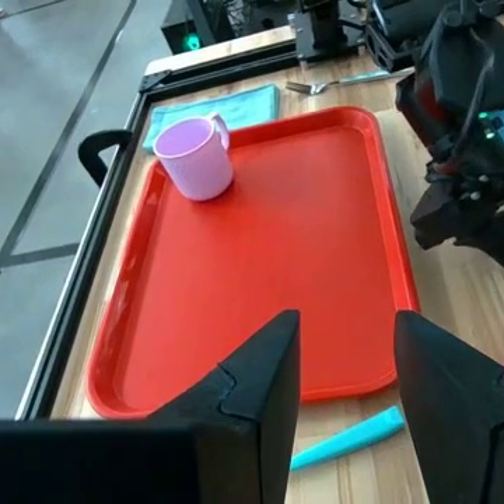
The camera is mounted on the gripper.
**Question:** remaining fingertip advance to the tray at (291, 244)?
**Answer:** 17.0 in more.

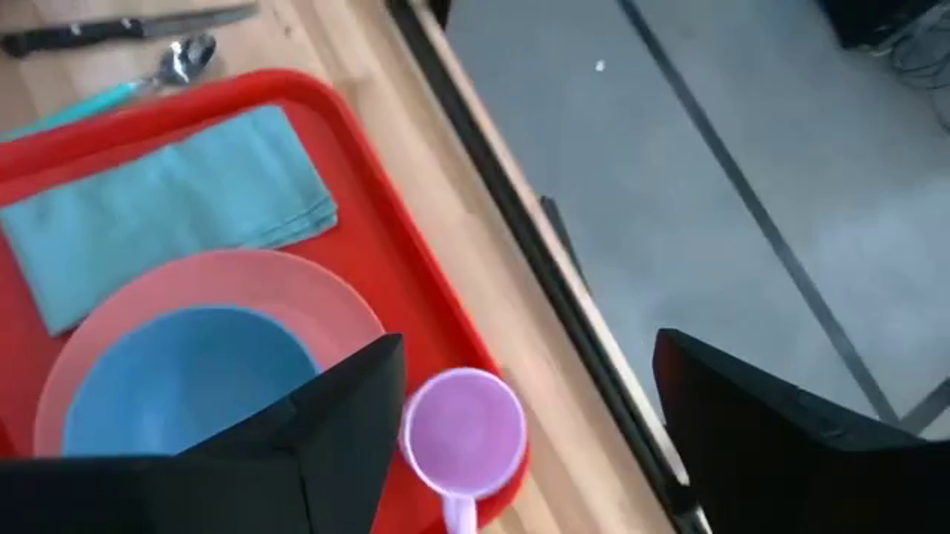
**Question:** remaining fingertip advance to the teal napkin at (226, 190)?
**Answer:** 12.5 in more.

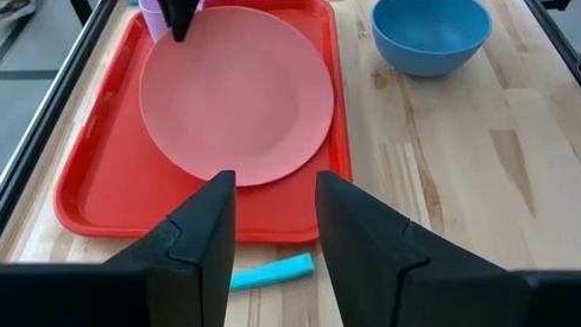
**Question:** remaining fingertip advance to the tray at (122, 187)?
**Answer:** 12.8 in more.

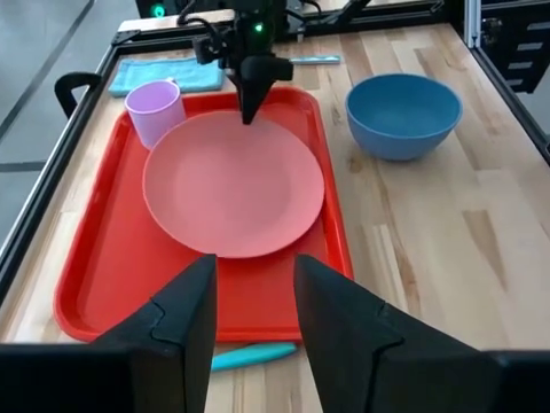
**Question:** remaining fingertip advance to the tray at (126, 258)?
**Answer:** 13.4 in more.

